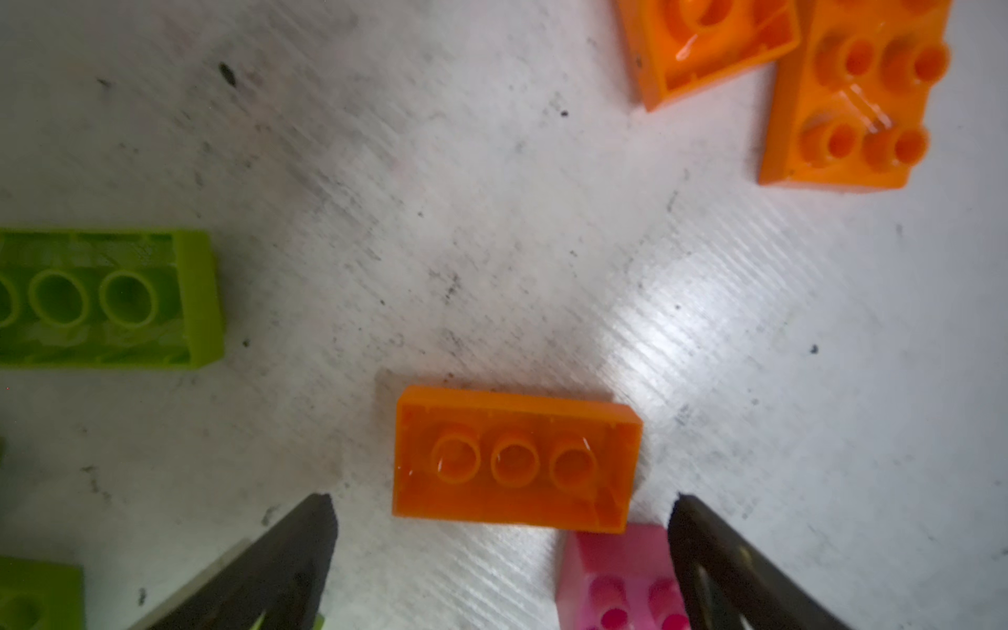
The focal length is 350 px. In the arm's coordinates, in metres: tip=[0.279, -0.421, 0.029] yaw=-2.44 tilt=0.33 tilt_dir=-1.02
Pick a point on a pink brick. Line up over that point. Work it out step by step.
Pink brick: pixel (615, 578)
Spot straight below the gripper: (501, 512)
Gap right in the image ≈ 0.030 m
Gap up in the image ≈ -0.017 m
Image right, in the arm's axes = (cos(yaw), sin(yaw)) = (cos(-2.44), sin(-2.44)) = (-0.764, -0.645)
Image up, in the arm's axes = (-sin(yaw), cos(yaw)) = (0.645, -0.764)
Move = gap right × image right + gap up × image up = 0.030 × (-0.764, -0.645) + (-0.017) × (0.645, -0.764) = (-0.034, -0.006) m
Target = tip + move = (0.279, -0.421) + (-0.034, -0.006) = (0.245, -0.427) m
Distance to move = √((-0.034)² + (-0.006)²) = 0.035 m
Lined up already (within 0.02 m)? 0.035 ≥ 0.02, so no
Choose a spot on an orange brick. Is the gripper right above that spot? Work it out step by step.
Orange brick: pixel (515, 460)
Spot straight below the gripper: (501, 512)
Gap right in the image ≈ 0.003 m
Gap up in the image ≈ 0.013 m
Image right, in the arm's axes = (cos(yaw), sin(yaw)) = (cos(-2.44), sin(-2.44)) = (-0.764, -0.645)
Image up, in the arm's axes = (-sin(yaw), cos(yaw)) = (0.645, -0.764)
Move = gap right × image right + gap up × image up = 0.003 × (-0.764, -0.645) + 0.013 × (0.645, -0.764) = (0.006, -0.012) m
Target = tip + move = (0.279, -0.421) + (0.006, -0.012) = (0.285, -0.433) m
Distance to move = √(0.006² + (-0.012)²) = 0.013 m
Lined up (within 0.02 m)? 0.013 < 0.02, so yes
